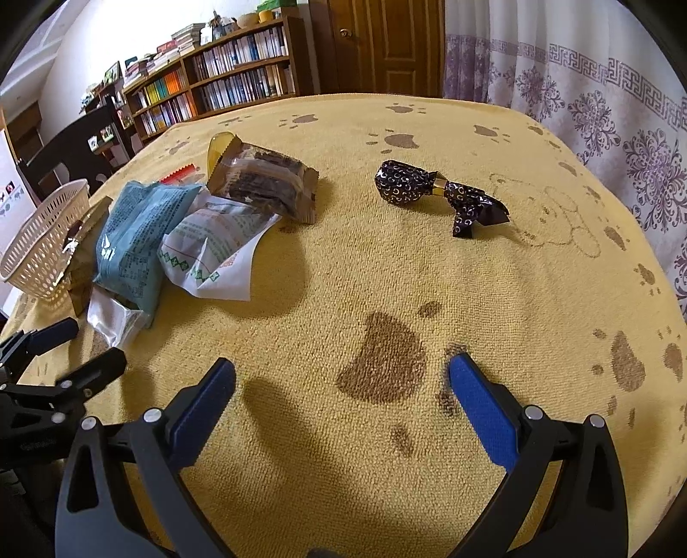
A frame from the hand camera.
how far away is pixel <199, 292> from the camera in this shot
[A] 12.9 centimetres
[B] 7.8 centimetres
[A]
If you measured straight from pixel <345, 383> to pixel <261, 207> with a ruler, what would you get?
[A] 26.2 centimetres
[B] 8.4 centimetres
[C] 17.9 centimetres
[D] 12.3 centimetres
[D]
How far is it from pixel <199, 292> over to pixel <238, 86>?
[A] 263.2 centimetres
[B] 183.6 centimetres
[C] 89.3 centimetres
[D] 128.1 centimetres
[B]
